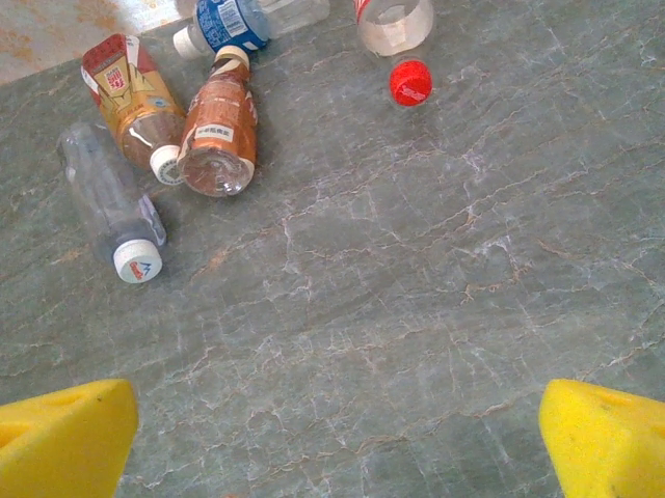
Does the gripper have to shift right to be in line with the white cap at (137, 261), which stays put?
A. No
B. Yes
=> A. No
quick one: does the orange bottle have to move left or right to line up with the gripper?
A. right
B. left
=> A. right
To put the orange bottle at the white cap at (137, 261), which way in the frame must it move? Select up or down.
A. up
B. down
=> B. down
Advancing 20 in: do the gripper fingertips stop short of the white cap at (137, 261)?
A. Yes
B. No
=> B. No
